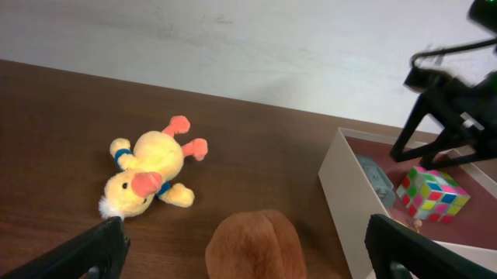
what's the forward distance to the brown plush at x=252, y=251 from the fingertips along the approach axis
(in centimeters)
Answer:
about 6.1 cm
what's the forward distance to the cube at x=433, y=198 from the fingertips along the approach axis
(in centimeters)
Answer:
about 20.4 cm
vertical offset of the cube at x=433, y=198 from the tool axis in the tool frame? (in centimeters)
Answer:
down 15.1 cm
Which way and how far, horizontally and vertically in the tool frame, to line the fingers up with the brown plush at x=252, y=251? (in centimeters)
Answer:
right 0.3 cm, then down 8.5 cm
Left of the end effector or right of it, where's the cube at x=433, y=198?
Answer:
right
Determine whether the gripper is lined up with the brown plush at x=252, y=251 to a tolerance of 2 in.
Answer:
no
